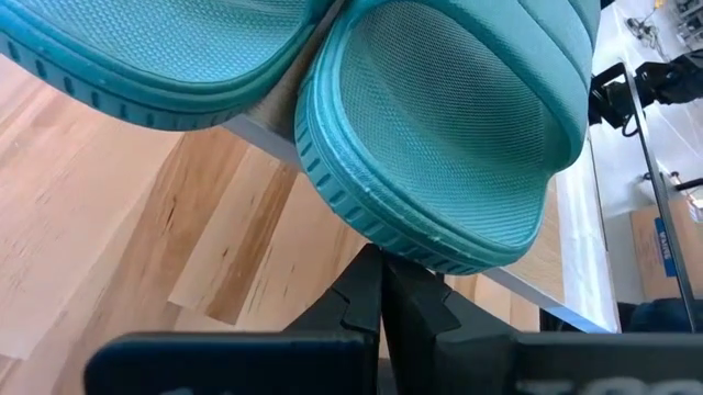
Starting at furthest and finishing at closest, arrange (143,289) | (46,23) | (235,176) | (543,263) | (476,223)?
(235,176), (143,289), (543,263), (476,223), (46,23)

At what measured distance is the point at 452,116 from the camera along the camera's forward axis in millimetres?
113

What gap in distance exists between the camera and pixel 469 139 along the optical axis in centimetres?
11.3

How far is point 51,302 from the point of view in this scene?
0.190 metres

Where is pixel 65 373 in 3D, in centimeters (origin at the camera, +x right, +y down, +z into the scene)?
(-15.0, 9.0, 18.3)

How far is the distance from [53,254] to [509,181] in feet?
0.775

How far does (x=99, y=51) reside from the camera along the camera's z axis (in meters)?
0.069

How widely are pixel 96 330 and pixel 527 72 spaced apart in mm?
241

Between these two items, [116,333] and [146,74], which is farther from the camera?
[116,333]

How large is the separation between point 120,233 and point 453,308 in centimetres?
22.3

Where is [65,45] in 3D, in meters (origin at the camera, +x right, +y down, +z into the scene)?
(-0.055, -0.029, 0.067)

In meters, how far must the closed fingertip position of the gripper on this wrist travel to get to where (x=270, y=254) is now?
0.172

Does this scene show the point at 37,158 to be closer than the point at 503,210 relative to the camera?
No

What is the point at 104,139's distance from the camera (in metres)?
0.231

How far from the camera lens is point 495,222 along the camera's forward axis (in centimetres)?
10.4

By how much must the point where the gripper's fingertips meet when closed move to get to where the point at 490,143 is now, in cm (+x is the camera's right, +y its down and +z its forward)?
(3.4, -3.8, 0.6)

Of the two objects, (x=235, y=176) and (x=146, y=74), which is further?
(x=235, y=176)

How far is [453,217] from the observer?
0.319 feet

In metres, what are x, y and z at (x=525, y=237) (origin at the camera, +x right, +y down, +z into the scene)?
(0.051, 0.011, 0.106)

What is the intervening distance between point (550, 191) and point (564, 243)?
0.031m

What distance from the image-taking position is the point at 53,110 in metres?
0.221

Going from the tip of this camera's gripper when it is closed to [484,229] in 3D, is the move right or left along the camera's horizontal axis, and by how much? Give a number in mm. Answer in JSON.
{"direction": "right", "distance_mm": 27}

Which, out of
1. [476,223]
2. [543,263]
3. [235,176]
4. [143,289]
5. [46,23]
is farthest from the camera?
[235,176]

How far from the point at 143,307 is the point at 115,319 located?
15 mm

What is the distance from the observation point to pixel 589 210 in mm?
224

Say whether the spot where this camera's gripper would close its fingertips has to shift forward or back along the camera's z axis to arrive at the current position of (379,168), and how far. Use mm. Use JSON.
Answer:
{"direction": "back", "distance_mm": 20}
